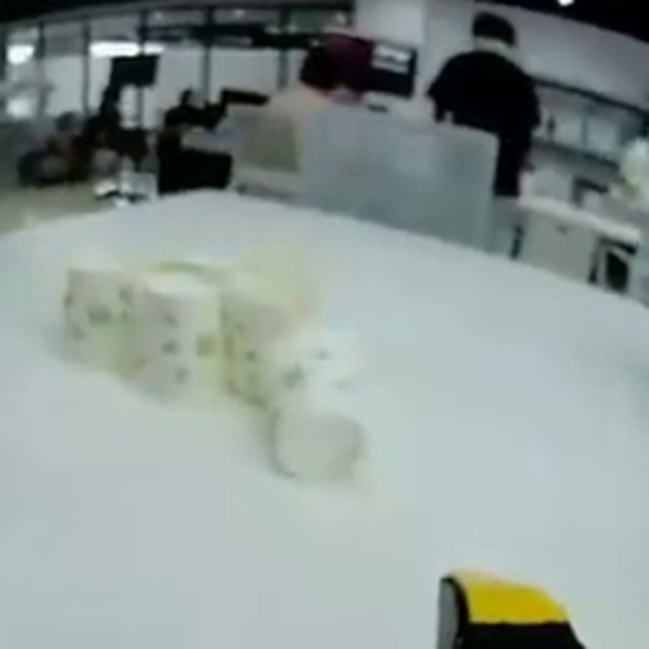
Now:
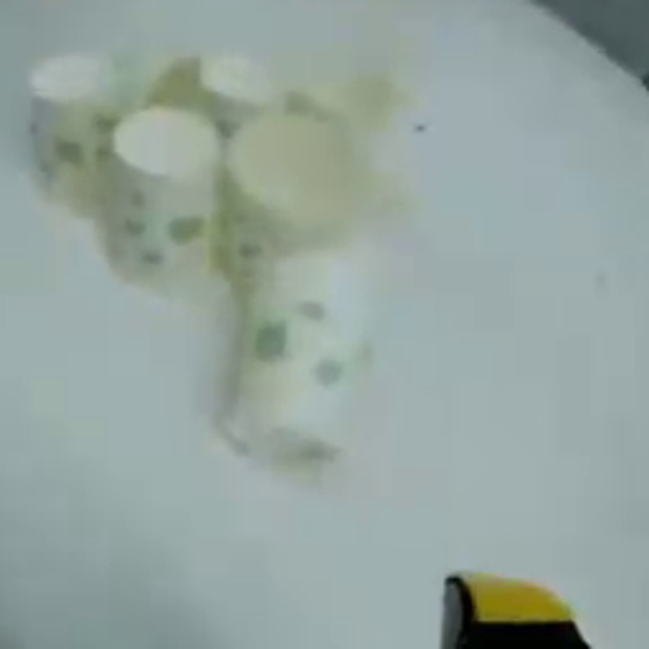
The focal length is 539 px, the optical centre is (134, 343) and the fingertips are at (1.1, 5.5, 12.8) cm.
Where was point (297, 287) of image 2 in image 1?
[303, 345]
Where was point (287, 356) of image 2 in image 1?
[308, 380]
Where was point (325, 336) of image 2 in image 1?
[333, 366]
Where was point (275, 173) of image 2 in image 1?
[264, 287]
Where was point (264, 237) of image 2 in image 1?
[264, 336]
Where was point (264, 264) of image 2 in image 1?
[269, 351]
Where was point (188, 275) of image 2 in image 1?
[207, 389]
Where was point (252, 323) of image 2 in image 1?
[272, 384]
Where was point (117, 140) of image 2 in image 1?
[147, 286]
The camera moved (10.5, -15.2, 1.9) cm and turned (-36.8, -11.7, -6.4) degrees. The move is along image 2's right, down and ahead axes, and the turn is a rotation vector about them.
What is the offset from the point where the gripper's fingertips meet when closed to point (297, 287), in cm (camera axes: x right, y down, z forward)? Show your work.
In image 1: (303, 345)
Lens distortion: small
With the camera's turn undone = (303, 345) rotated by (36.8, 11.7, 6.4) degrees = (521, -44)
Parallax in y = -44 - 287 = -331 px
Pixels from centre = -44 - 343 = -387 px
Depth = (focal length · move down - pixels from centre · move ahead) / parallax = (539 · (-15.2) - (-387) · 1.9) / (-331) = (-8192.8 - (-735.3)) / (-331) = -7457.5 / (-331) = 22.5 cm
Right of the camera ≈ 7.1 cm
Down from the camera ≈ -2.4 cm
Offset = (right, down, depth) - fingertips = (7.1, -2.4, 22.5) - (1.1, 5.5, 12.8) = (6.0, -7.9, 9.7) cm
Between the fingers? no
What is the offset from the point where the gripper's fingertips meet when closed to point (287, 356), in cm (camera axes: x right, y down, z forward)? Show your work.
In image 1: (308, 380)
Lens distortion: small
With the camera's turn undone = (308, 380) rotated by (36.8, 11.7, 6.4) degrees = (507, 12)
Parallax in y = 12 - 356 = -344 px
Pixels from centre = 12 - 343 = -331 px
Depth = (focal length · move down - pixels from centre · move ahead) / parallax = (539 · (-15.2) - (-331) · 1.9) / (-344) = (-8192.8 - (-628.9)) / (-344) = -7563.9 / (-344) = 22.0 cm
Right of the camera ≈ 6.4 cm
Down from the camera ≈ 0.5 cm
Offset = (right, down, depth) - fingertips = (6.4, 0.5, 22.0) - (1.1, 5.5, 12.8) = (5.3, -5.0, 9.2) cm
Between the fingers? no
